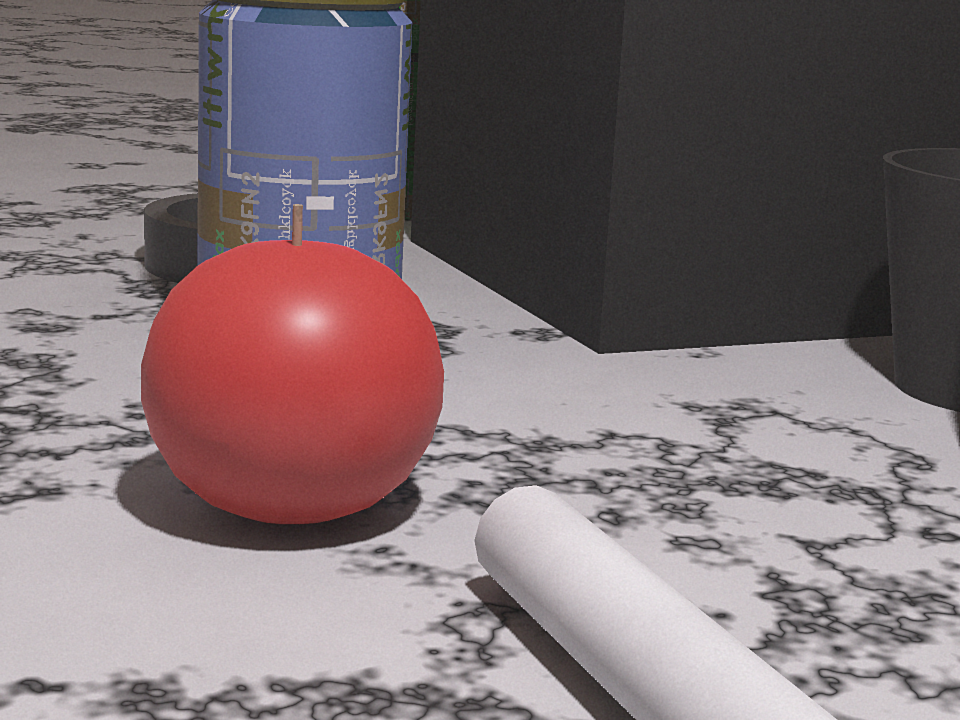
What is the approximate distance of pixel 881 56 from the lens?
0.610 m

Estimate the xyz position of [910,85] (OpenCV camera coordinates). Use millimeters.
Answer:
(163, -104, 619)

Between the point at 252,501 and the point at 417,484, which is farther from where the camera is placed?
the point at 417,484

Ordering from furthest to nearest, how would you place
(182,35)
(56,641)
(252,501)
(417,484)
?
(182,35) → (417,484) → (252,501) → (56,641)

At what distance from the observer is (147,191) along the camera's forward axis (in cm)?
86.4

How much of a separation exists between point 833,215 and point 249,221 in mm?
223

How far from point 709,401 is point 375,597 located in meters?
0.199

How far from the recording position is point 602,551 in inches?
13.73

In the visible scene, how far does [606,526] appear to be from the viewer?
0.433 metres

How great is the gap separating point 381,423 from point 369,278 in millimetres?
37

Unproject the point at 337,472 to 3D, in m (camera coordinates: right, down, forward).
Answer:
(-0.034, 0.027, 0.394)

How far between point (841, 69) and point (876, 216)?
6.1 cm

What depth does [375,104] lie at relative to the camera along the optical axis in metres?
0.554

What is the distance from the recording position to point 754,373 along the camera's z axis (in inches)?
23.00

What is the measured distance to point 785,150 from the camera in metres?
0.605

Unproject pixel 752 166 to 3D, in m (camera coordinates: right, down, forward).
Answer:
(0.100, -0.071, 0.602)

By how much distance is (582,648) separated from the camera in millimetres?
333

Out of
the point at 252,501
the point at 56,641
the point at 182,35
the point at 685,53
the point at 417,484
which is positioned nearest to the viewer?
the point at 56,641

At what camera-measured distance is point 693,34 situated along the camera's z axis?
57.8cm

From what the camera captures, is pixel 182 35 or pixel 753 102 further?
pixel 182 35

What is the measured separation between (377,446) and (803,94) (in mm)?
278

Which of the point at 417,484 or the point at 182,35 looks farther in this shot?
the point at 182,35

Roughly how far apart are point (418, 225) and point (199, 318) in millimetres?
377
